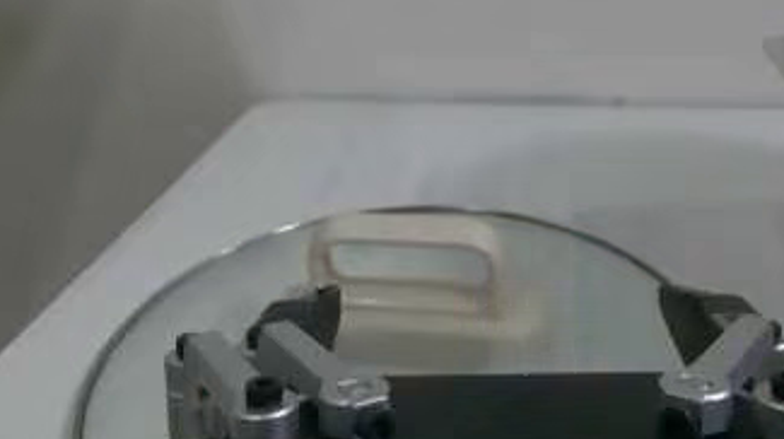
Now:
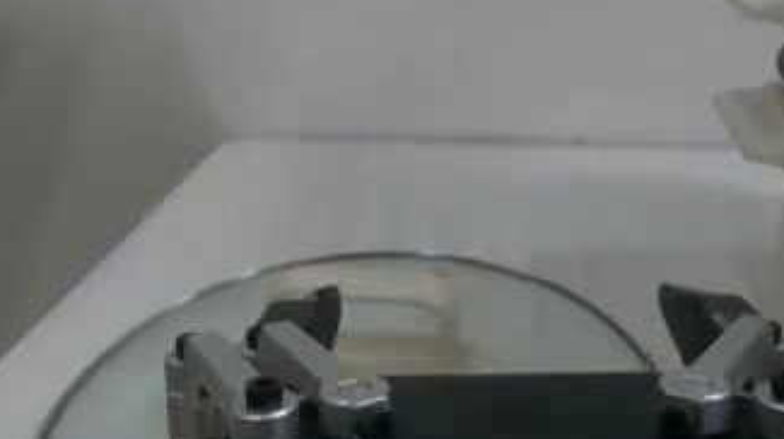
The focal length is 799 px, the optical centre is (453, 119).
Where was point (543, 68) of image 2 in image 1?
[581, 25]
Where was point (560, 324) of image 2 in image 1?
[604, 276]
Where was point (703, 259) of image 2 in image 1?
[747, 213]
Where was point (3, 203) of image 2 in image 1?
[42, 164]
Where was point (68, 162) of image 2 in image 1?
[105, 123]
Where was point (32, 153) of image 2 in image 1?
[69, 113]
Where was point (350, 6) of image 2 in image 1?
out of view
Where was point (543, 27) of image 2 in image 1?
out of view
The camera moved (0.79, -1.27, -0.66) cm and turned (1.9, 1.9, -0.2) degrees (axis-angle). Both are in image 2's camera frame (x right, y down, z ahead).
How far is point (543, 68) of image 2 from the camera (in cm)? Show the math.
Same point in image 1: (581, 25)
Lens distortion: small
With the camera's turn undone = (581, 25) rotated by (-1.9, -1.9, 0.2) degrees = (554, 53)
Parallax in y = 53 - 68 = -15 px
Pixels from centre = 53 - 119 = -66 px
Depth = (focal length · move down - pixels from centre · move ahead) / parallax = (799 · (-1.27) - (-66) · (-0.66)) / (-15) = (-1014.73 - 43.56) / (-15) = -1058.29 / (-15) = 70.6 cm
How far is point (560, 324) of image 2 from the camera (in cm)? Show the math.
Same point in image 1: (604, 276)
Lens distortion: small
With the camera's turn undone = (604, 276) rotated by (-1.9, -1.9, 0.2) degrees = (577, 303)
Parallax in y = 303 - 324 = -21 px
Pixels from centre = 303 - 119 = 184 px
Depth = (focal length · move down - pixels from centre · move ahead) / parallax = (799 · (-1.27) - 184 · (-0.66)) / (-21) = (-1014.73 - (-121.44)) / (-21) = -893.29 / (-21) = 42.5 cm
